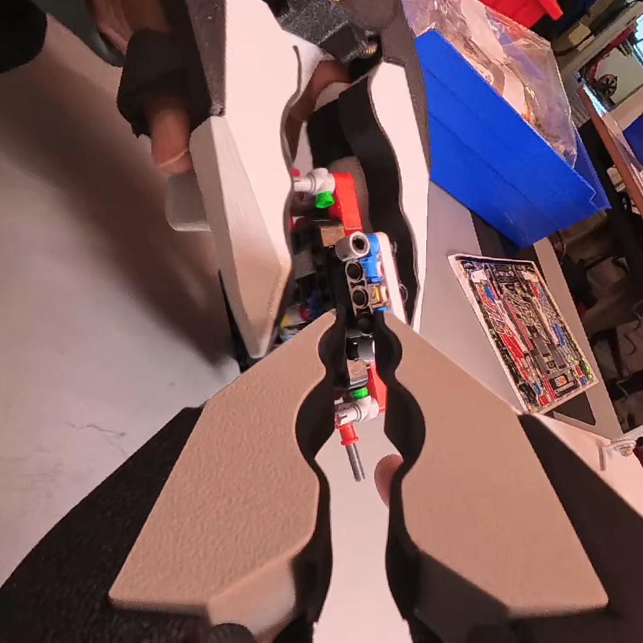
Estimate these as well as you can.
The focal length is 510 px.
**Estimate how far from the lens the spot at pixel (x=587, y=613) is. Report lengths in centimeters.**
It's roughly 5.7 centimeters from the lens.

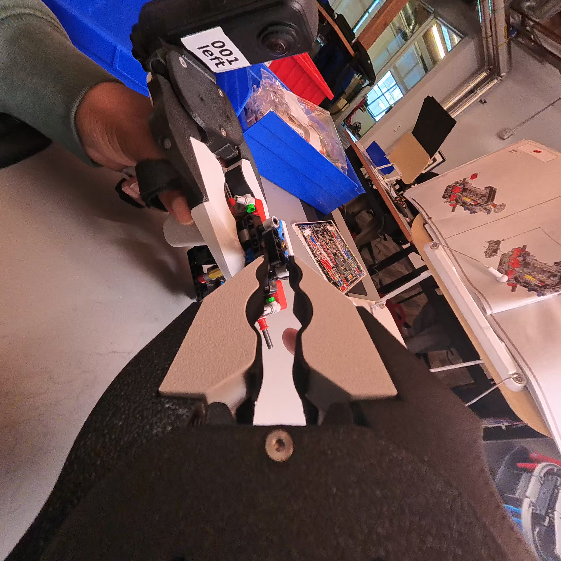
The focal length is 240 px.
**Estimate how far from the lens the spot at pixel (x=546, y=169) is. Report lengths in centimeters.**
It's roughly 34.0 centimeters from the lens.

